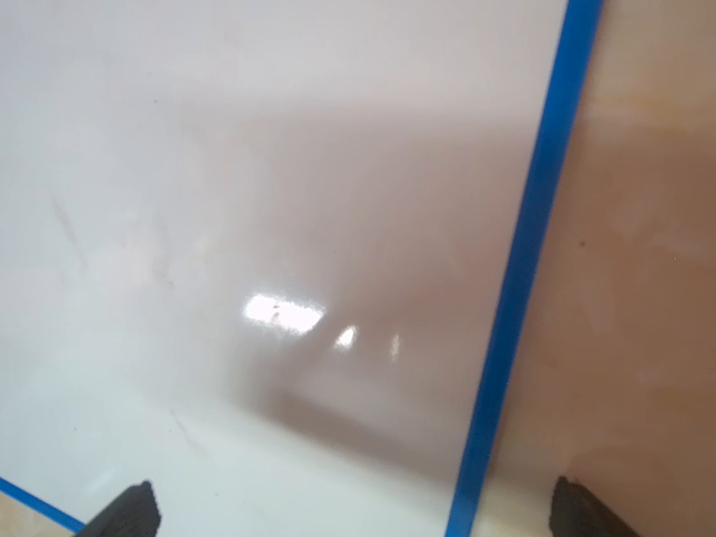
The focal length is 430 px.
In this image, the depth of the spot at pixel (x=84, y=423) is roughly 151 mm.
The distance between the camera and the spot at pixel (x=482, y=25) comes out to 86 mm.
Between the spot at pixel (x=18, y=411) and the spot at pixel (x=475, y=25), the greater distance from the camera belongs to the spot at pixel (x=18, y=411).
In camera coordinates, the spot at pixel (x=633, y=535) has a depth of 76 mm.
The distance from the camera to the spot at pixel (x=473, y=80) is 89 mm.
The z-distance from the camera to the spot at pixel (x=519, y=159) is 90 mm.
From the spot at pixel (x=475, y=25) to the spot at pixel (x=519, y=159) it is 26 mm.
